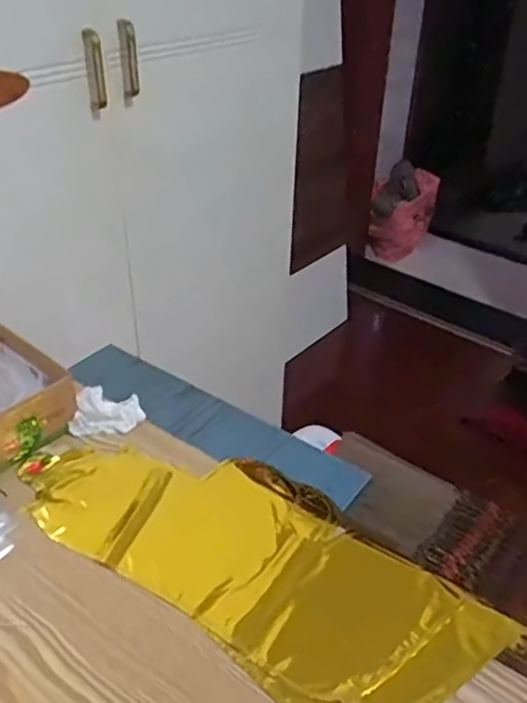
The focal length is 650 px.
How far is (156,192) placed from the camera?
60.08 inches

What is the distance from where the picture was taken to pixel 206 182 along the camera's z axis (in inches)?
58.35

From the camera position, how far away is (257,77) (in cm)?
134.0

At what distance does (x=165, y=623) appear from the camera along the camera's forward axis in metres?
0.520

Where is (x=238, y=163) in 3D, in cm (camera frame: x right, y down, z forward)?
(-5.5, -41.4, 144.4)

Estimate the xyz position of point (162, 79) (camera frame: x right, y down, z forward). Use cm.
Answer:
(-21.4, -57.7, 139.6)

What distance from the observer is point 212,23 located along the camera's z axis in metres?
1.357

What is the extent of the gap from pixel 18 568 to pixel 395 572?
12.95 inches

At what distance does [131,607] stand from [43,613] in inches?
2.82

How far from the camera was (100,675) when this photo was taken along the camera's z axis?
485 millimetres

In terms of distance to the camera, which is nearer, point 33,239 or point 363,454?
point 363,454

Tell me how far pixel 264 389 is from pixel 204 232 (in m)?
0.471

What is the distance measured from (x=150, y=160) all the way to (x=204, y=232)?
20.3 centimetres

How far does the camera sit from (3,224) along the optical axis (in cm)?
113.3

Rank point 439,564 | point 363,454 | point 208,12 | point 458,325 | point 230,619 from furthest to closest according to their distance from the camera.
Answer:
point 458,325 > point 208,12 > point 363,454 > point 439,564 > point 230,619

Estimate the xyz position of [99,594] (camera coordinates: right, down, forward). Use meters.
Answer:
(-0.138, 0.203, 0.539)

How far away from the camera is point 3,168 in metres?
1.078

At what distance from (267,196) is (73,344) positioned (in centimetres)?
55.2

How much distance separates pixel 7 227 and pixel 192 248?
53.4 centimetres

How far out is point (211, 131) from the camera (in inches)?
54.89

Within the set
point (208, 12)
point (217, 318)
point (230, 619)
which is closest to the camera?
point (230, 619)

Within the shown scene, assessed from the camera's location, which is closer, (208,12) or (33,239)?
(33,239)

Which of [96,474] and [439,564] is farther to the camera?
[439,564]
